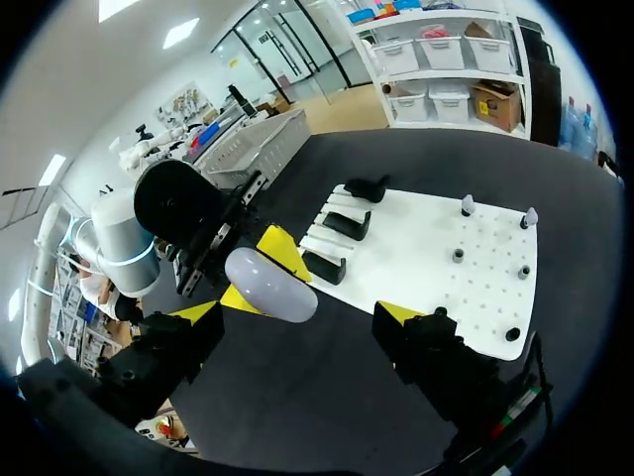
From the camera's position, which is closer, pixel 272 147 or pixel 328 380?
pixel 328 380

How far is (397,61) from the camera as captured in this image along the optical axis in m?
0.925

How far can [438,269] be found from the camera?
17.3 cm

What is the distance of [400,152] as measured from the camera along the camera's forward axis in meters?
0.308

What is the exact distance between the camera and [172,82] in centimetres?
299.9

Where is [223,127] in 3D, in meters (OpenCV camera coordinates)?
(-0.796, -1.018, 1.774)

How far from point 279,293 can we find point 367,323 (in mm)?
129

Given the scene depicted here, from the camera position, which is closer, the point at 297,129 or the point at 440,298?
the point at 440,298

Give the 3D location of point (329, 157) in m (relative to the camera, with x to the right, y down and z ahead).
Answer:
(0.051, -0.150, 0.406)

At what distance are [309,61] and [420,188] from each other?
356.4 centimetres

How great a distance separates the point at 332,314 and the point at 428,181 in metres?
0.213

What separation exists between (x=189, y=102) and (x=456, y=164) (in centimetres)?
504.0

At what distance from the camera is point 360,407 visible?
135mm

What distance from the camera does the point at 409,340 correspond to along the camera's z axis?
6.3 centimetres

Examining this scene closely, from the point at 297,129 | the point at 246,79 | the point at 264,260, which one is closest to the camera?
the point at 264,260

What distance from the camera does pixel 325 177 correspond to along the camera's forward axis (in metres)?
0.370

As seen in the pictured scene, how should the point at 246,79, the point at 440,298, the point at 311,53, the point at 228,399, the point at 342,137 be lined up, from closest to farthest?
the point at 440,298 < the point at 228,399 < the point at 342,137 < the point at 311,53 < the point at 246,79

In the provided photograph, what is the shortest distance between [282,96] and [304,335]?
183.45 inches

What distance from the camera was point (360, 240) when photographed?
0.777 ft

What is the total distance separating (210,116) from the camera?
3.873 metres

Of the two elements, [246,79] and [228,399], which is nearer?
[228,399]

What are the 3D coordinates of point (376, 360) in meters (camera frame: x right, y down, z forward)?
(0.066, 0.119, 0.158)

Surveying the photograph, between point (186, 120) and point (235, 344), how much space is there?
4.874 m
